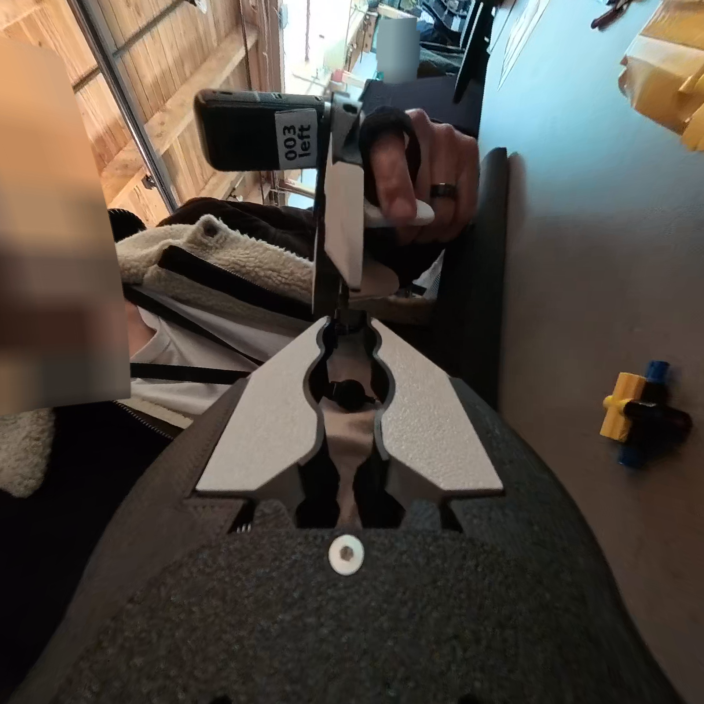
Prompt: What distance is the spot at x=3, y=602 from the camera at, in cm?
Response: 20.3

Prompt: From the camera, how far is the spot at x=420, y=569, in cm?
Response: 4.8

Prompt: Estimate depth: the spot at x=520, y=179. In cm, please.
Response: 26.9

